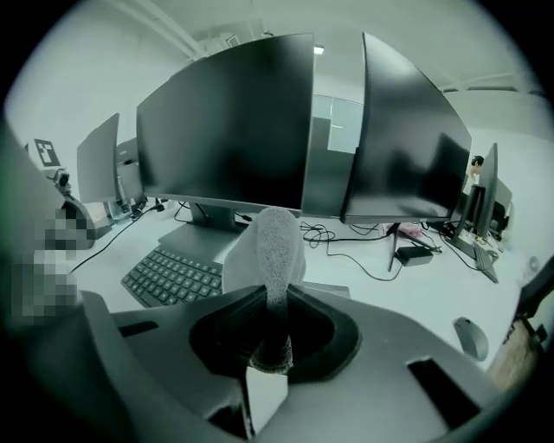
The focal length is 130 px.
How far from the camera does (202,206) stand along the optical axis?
1.172ft

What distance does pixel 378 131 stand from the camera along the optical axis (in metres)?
0.158

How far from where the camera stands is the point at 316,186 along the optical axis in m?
0.455

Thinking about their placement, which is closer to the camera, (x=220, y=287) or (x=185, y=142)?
(x=220, y=287)

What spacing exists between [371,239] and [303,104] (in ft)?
1.357

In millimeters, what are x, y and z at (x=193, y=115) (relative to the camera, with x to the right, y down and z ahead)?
(-168, -211, 191)

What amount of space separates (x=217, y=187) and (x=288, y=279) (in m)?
0.227

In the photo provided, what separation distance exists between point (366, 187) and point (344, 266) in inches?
6.91

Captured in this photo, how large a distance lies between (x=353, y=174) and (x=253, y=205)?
7.33 inches

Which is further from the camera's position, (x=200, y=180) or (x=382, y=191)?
(x=200, y=180)

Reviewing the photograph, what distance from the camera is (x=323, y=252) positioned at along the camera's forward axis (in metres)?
0.314

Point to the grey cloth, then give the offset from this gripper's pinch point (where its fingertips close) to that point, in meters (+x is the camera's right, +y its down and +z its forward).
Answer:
(267,252), offset (-0.002, -0.027, 0.000)

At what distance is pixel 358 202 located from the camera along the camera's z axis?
0.715ft

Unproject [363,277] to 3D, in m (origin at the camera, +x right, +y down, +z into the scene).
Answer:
(0.182, 0.120, 0.238)

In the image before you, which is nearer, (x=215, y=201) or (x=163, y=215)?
(x=215, y=201)

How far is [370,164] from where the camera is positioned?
0.185 meters

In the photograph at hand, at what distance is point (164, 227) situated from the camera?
14.84 inches

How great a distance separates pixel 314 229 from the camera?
0.409 metres
